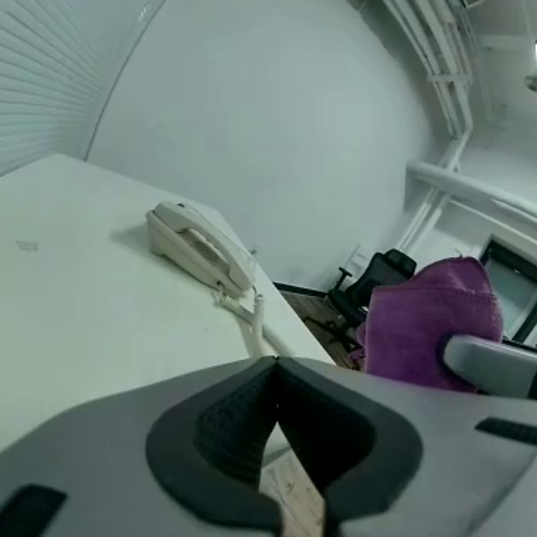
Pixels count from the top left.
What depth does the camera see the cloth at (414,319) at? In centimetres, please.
13.6 centimetres

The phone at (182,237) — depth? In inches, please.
13.8 inches

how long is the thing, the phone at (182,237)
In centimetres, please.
20.7 centimetres

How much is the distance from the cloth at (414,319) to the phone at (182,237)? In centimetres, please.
33.5 centimetres

